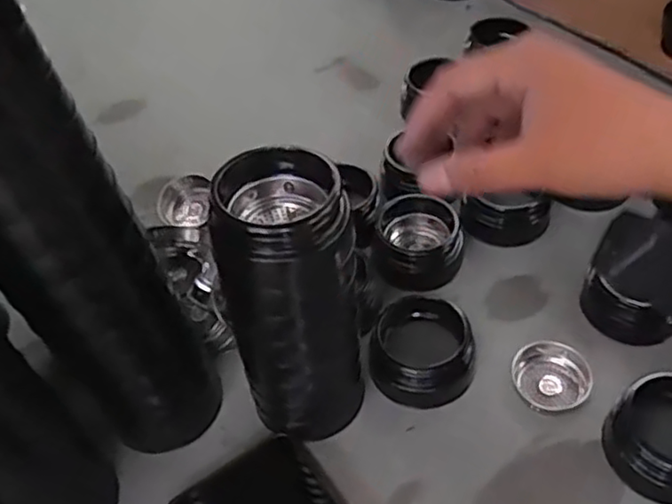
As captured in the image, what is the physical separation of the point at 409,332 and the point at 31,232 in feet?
0.751

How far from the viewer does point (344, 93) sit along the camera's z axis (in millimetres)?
624

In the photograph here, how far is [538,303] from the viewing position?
1.431 feet

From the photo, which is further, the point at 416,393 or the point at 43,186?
the point at 416,393

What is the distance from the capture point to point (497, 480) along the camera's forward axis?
36.7 cm

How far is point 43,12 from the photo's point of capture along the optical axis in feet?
2.552

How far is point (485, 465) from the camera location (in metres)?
0.375

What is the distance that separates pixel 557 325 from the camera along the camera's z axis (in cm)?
41.6

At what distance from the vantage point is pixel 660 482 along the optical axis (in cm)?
33.5

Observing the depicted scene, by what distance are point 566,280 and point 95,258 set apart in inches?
11.56

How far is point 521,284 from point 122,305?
26.2cm

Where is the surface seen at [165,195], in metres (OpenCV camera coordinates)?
(-0.124, -0.041, 0.507)

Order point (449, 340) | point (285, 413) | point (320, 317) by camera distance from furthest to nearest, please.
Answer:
point (449, 340) → point (285, 413) → point (320, 317)

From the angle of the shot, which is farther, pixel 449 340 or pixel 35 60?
pixel 449 340

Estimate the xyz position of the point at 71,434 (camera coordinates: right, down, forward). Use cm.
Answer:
(-13.2, 9.1, 35.0)

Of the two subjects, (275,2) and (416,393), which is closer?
(416,393)

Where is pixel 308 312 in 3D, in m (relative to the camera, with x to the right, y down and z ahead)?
(-0.013, 0.028, 0.318)

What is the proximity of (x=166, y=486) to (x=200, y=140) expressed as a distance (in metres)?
0.323

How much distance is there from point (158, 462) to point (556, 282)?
0.890 ft

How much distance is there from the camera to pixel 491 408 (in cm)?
39.7

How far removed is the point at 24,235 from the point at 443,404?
0.242 metres

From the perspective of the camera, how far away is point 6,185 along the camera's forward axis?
0.845 ft

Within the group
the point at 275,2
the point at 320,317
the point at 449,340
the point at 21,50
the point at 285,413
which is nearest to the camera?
the point at 21,50
